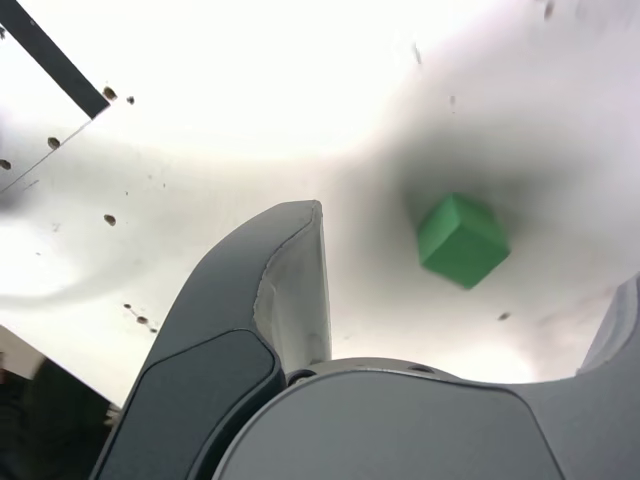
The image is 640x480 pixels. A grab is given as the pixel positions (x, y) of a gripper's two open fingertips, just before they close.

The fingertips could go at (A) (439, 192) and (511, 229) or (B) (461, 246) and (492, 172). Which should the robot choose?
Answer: A

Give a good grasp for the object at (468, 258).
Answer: [[421, 272], [506, 188]]

